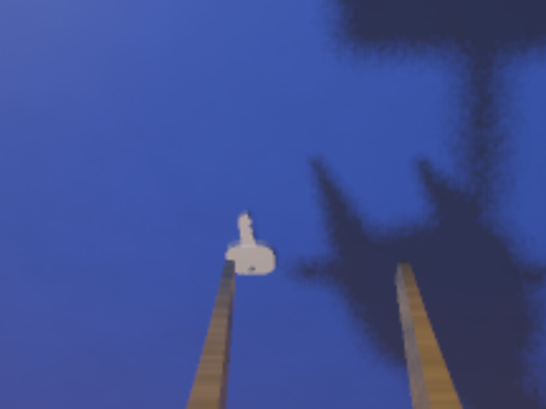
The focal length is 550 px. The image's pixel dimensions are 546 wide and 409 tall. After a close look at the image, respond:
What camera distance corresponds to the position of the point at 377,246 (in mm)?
285

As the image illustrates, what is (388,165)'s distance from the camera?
0.242 meters

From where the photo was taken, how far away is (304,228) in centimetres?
27.6

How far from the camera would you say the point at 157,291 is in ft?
1.052
